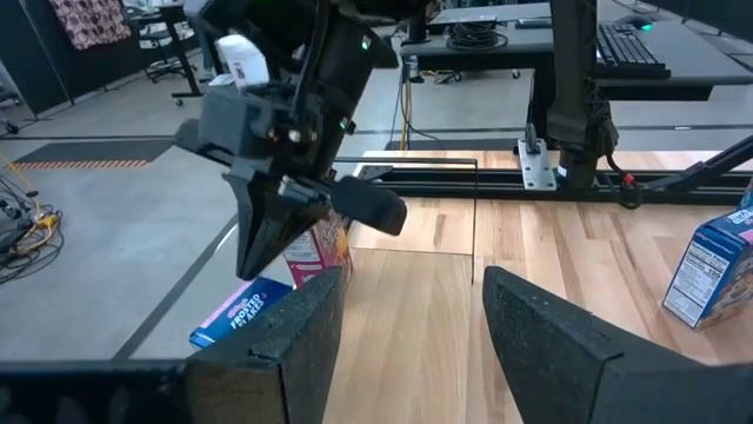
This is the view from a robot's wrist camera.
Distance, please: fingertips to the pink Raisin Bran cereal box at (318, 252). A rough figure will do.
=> 28 cm, roughly.
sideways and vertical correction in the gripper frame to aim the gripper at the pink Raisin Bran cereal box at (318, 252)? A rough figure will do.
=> It's 7 cm left and 11 cm down.
